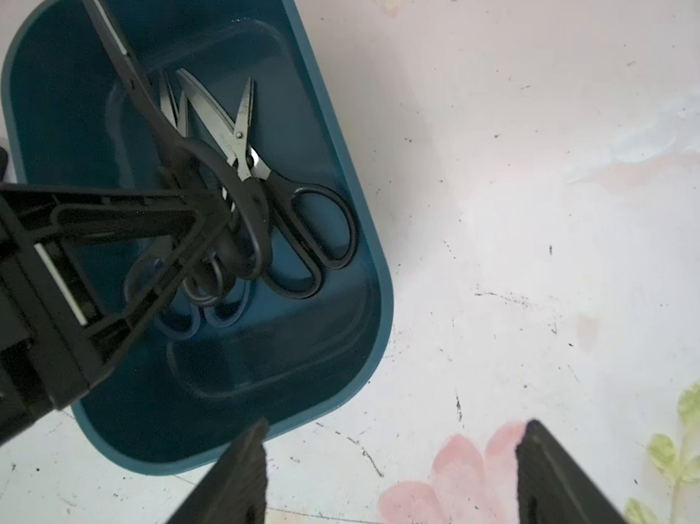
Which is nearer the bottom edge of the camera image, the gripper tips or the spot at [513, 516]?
The spot at [513, 516].
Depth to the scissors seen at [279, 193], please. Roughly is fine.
26 centimeters.
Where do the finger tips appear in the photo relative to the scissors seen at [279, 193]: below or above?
Below.
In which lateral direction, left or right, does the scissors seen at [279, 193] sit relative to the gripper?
Left.
